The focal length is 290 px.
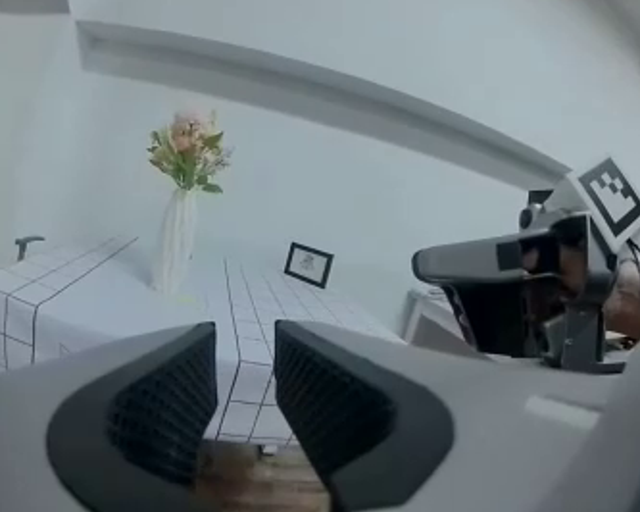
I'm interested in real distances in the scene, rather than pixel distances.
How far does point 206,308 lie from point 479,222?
4.325 feet

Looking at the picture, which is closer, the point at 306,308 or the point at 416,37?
the point at 306,308

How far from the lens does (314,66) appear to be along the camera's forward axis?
0.87m

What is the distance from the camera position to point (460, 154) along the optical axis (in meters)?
1.28

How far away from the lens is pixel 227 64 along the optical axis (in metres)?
0.91

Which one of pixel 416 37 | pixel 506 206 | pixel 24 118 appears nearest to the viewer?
pixel 24 118

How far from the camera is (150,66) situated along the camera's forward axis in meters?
0.82

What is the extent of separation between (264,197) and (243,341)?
0.70m

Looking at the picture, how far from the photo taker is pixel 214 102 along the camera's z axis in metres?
0.93

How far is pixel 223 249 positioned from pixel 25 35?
1143mm

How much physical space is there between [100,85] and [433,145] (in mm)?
1432

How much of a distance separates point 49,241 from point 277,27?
48.12 inches

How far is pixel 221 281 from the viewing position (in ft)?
2.34

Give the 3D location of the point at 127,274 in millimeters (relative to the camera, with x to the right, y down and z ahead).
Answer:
(-405, 57, 544)

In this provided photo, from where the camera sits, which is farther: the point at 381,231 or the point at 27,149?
the point at 381,231

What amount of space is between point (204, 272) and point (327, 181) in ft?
2.00

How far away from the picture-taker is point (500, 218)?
4.653ft

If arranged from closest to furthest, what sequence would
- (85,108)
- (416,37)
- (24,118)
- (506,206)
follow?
(24,118), (85,108), (416,37), (506,206)

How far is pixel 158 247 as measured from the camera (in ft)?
1.65

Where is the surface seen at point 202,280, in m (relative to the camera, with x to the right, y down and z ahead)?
(-0.284, 0.068, 0.685)

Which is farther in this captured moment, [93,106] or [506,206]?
[506,206]

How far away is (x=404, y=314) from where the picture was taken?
135.1 cm

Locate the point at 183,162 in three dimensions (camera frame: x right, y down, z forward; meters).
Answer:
(-0.248, -0.167, 0.471)
